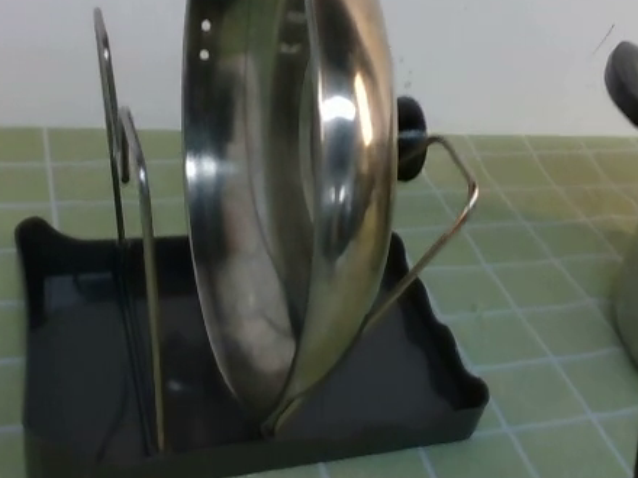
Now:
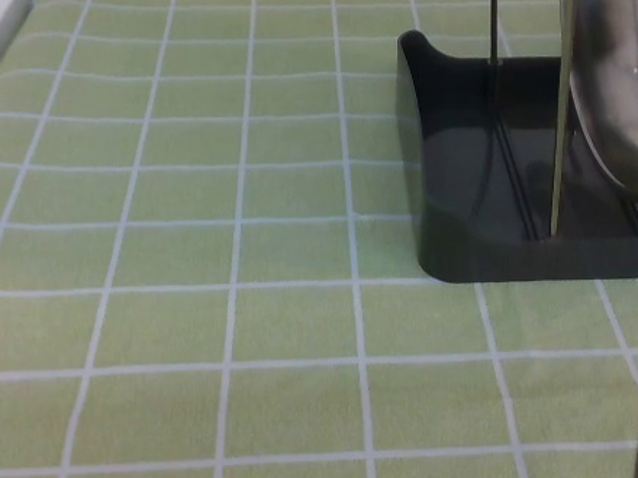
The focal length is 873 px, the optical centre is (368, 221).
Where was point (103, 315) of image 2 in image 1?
out of view
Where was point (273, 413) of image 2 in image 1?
out of view
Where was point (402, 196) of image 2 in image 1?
[16, 401]
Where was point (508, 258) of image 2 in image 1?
[118, 475]
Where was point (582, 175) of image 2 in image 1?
[206, 361]
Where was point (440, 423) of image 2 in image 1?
out of view
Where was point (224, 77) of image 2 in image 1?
out of view
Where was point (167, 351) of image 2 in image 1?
out of view
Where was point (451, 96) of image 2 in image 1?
[80, 276]
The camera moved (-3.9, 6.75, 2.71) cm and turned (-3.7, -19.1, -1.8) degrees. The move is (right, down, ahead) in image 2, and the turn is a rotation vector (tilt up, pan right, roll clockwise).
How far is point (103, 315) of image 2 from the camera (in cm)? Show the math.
In image 1: out of view, so can't triangulate
Depth ≈ 36.4 cm
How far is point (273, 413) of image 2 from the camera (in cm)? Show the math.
In image 1: out of view, so can't triangulate
Depth ≈ 32.5 cm
